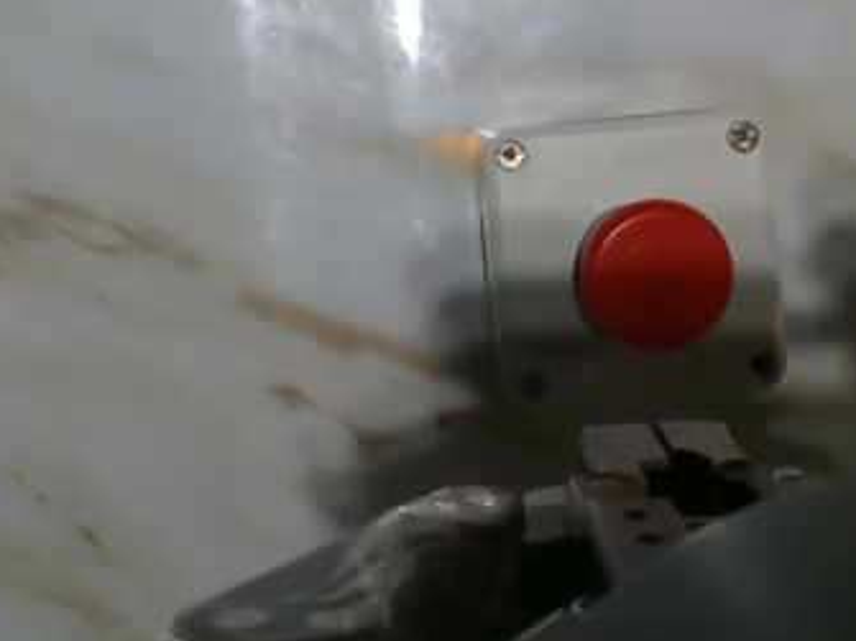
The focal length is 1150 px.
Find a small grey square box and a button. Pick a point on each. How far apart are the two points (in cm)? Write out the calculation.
Small grey square box: at (532, 264), depth ≈ 29.0 cm
Button: at (655, 271), depth ≈ 26.5 cm
Difference across the image ≈ 2.6 cm
Depth difference = 29.0 - 26.5 = 2.5 cm
Total distance = √(difference across the image² + depth difference²) = √(2.6² + 2.5²) = 3.6 cm
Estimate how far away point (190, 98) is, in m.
0.353
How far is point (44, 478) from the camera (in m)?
0.358
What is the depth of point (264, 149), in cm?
35.4
